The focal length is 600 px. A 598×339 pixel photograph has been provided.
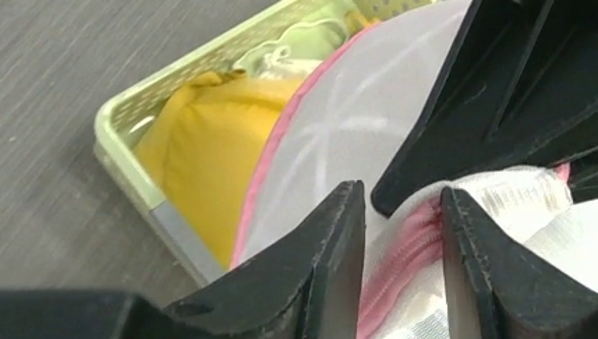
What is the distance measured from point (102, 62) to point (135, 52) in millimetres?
25

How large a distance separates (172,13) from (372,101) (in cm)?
32.0

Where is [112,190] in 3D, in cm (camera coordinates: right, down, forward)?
(-12.4, 1.3, 44.3)

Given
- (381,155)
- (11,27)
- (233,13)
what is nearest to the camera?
(381,155)

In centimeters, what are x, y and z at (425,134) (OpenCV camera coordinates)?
(3.6, -1.0, 16.6)

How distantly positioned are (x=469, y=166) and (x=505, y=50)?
0.131 ft

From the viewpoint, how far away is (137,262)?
44.1 centimetres

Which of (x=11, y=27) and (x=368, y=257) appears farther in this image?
(x=11, y=27)

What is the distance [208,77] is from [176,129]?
0.143ft

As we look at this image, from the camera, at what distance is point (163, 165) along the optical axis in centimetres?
43.2

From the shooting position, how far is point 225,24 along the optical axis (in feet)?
1.651

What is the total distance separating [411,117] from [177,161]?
263 mm

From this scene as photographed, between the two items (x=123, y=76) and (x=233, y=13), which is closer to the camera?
(x=123, y=76)

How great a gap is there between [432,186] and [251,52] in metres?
0.362

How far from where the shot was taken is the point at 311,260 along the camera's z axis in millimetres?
94

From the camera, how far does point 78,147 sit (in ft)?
1.441

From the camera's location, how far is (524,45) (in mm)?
162

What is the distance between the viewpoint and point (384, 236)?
16.0cm

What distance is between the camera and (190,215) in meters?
0.421

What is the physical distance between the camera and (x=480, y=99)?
161 mm

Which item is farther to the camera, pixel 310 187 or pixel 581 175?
pixel 310 187

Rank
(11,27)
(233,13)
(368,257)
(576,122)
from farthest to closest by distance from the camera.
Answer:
(233,13)
(11,27)
(368,257)
(576,122)

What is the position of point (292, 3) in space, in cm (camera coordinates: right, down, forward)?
(-0.4, -12.0, 43.6)
